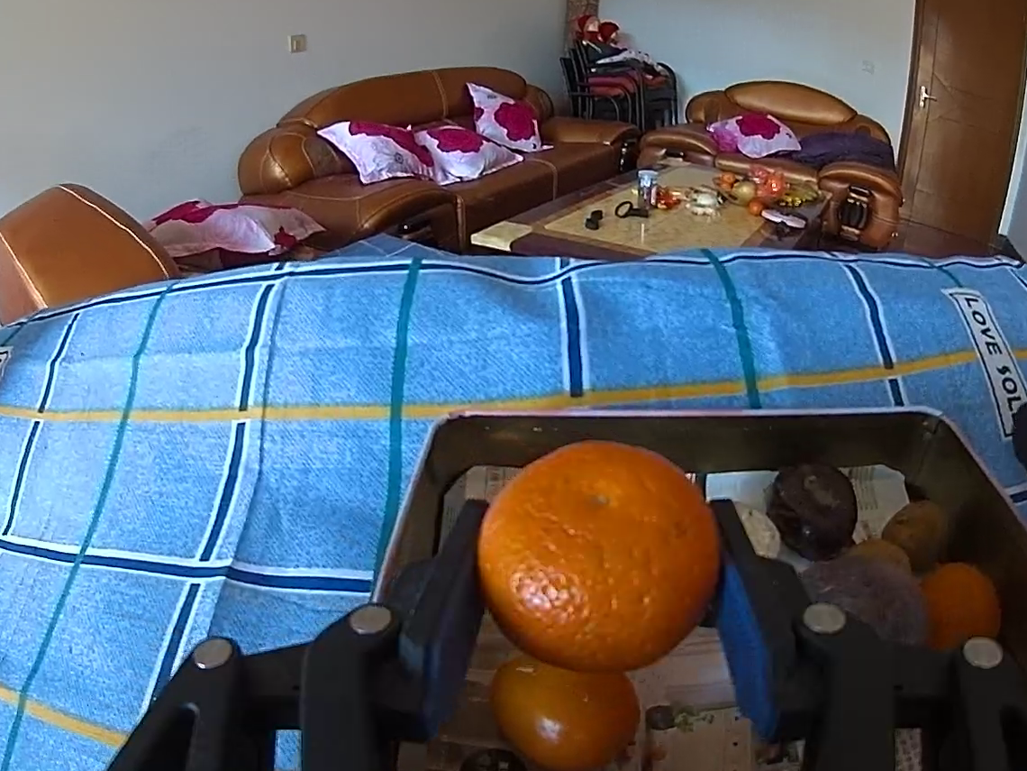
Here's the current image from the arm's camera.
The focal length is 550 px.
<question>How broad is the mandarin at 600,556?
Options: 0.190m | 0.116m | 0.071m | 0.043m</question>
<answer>0.043m</answer>
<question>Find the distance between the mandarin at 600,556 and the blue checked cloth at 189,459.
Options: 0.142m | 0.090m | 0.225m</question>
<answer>0.225m</answer>
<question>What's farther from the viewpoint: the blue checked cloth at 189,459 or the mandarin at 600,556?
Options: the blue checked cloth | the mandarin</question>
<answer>the blue checked cloth</answer>
